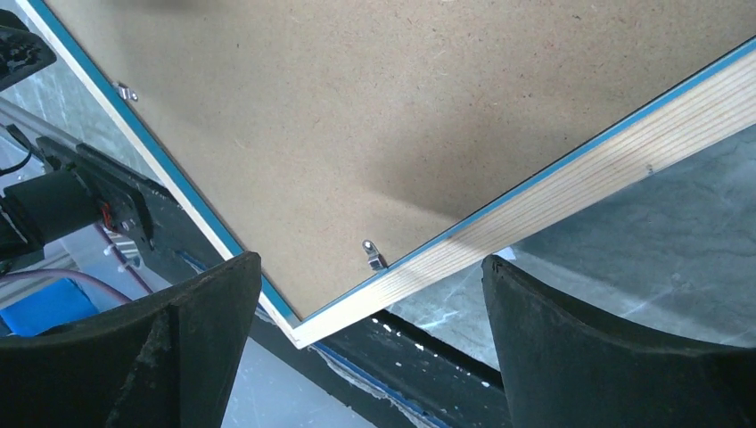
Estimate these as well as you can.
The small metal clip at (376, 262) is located 1.8 in from the end effector's fingertips.
